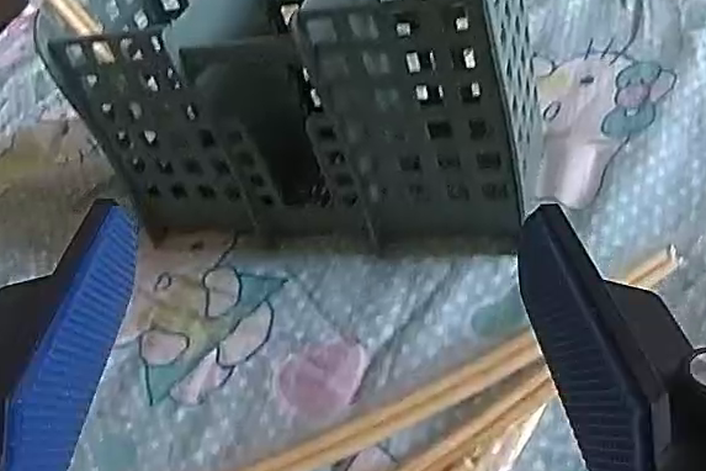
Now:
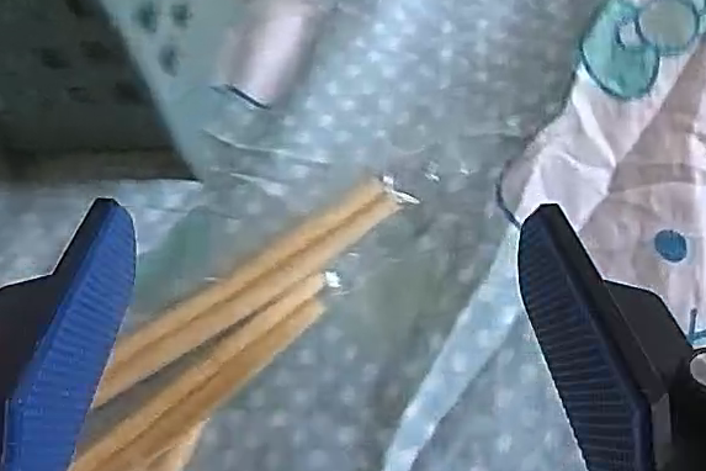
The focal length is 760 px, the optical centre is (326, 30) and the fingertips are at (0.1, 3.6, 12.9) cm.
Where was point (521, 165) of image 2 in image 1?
out of view
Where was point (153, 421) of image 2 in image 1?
[510, 406]
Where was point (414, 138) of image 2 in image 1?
[678, 231]
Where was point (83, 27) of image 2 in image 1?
[479, 143]
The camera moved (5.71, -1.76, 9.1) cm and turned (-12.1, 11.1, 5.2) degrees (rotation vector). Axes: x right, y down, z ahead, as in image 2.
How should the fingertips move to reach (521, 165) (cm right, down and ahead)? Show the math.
Match in image 1: out of view, so can't triangulate
Depth by eye ≈ 16.0 cm
Right of the camera ≈ 4.3 cm
Down from the camera ≈ 2.9 cm
From the fingertips = (right, down, depth) - fingertips = (4.3, 2.9, 16.0) - (0.1, 3.6, 12.9) = (4.2, -0.7, 3.1) cm
Would the fingertips close on that exact spot? no
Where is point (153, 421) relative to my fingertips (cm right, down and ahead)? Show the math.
Match in image 1: (510, 406)
Lens distortion: too large to triangulate
Depth by eye ≈ 13.7 cm
Right of the camera ≈ -3.5 cm
Down from the camera ≈ 7.9 cm
From the fingertips = (right, down, depth) - fingertips = (-3.5, 7.9, 13.7) - (0.1, 3.6, 12.9) = (-3.6, 4.3, 0.8) cm
Would the fingertips close on that exact spot? no
